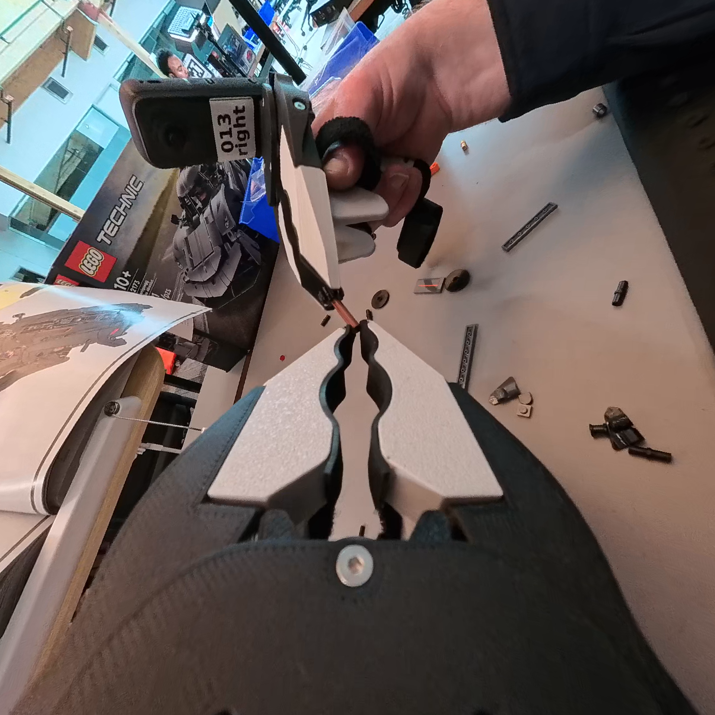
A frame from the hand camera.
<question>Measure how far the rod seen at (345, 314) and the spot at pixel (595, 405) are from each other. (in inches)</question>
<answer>Roughly 6.4 inches.</answer>
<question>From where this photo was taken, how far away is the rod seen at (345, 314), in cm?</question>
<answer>It's 15.2 centimetres away.</answer>
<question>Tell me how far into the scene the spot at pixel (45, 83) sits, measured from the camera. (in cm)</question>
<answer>Estimated at 473.3 centimetres.</answer>
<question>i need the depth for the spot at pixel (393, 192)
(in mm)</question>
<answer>212 millimetres.</answer>
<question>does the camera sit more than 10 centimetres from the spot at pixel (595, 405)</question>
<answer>Yep.</answer>
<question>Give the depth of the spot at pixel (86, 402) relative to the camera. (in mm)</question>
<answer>The camera is 221 millimetres from the spot at pixel (86, 402).</answer>
